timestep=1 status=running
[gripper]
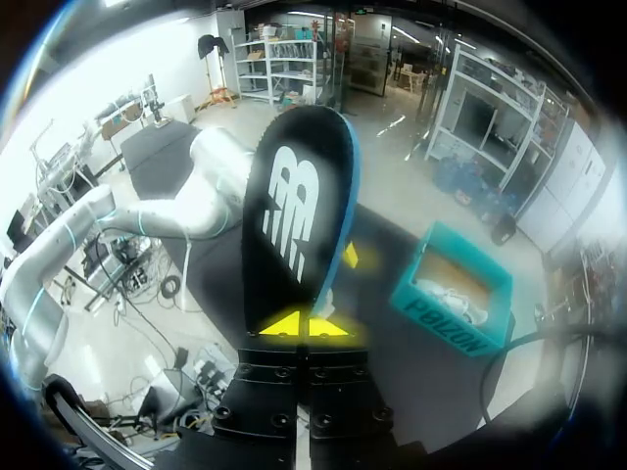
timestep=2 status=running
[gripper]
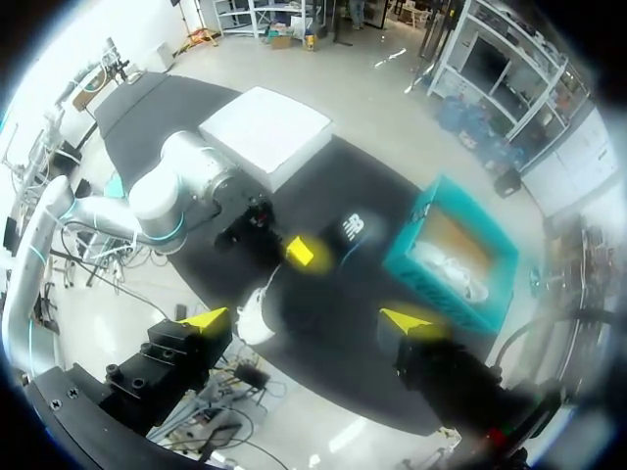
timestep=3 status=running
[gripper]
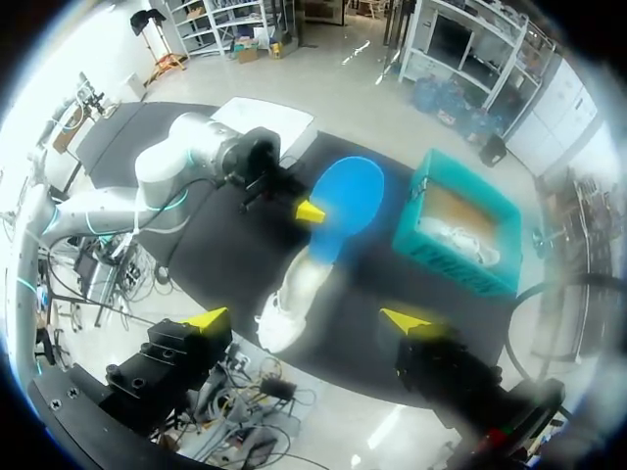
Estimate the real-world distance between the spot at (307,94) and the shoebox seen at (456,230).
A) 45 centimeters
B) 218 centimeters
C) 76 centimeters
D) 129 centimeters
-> B
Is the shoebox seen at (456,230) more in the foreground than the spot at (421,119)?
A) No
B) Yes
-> B
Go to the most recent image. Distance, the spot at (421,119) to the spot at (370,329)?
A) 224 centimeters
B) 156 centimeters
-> A
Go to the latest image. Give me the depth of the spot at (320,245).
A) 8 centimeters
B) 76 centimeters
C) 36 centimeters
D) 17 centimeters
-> C
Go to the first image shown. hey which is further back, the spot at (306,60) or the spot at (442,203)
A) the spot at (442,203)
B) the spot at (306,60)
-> B
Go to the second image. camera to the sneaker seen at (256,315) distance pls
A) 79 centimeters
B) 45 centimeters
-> B
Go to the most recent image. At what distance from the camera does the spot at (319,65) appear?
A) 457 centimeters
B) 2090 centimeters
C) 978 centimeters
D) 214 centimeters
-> D
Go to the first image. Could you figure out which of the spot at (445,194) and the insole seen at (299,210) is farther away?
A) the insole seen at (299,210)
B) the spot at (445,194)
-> B
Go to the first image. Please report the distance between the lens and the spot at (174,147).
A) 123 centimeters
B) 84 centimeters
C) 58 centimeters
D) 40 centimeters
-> A
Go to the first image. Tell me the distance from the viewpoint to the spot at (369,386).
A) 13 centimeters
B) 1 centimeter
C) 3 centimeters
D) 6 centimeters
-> D
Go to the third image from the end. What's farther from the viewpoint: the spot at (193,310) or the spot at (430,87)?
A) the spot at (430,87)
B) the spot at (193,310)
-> A
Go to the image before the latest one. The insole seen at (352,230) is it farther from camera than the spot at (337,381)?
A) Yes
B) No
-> B
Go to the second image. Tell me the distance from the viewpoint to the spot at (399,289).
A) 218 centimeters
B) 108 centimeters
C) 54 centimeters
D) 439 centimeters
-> C
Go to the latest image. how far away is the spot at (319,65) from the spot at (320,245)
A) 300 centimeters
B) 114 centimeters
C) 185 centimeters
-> A
